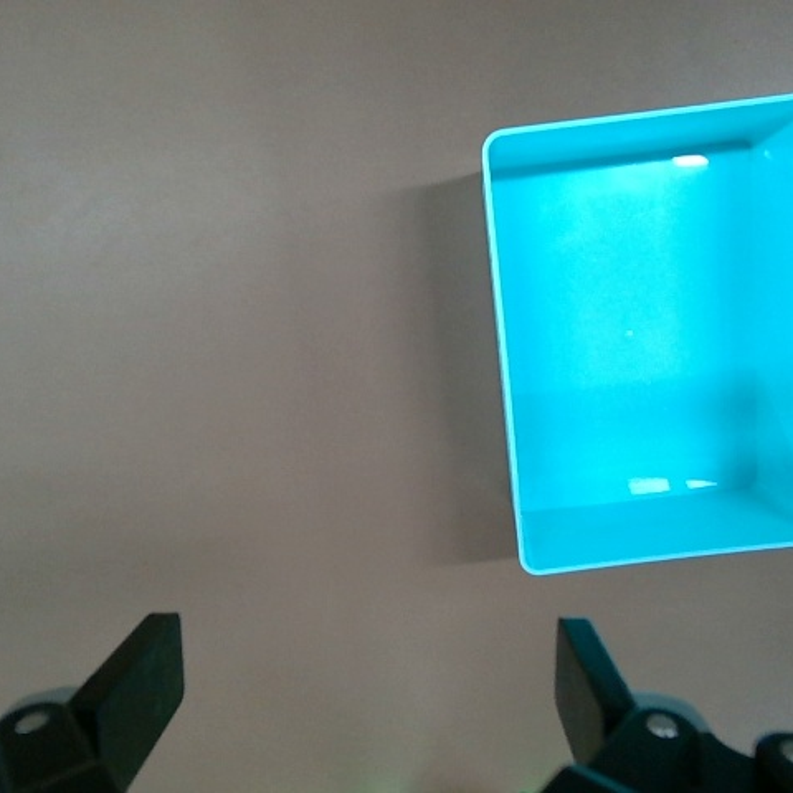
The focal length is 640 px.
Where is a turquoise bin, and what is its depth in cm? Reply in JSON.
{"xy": [668, 240], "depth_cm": 53.2}
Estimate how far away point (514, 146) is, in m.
0.452
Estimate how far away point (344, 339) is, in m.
0.551
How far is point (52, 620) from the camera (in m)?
0.603
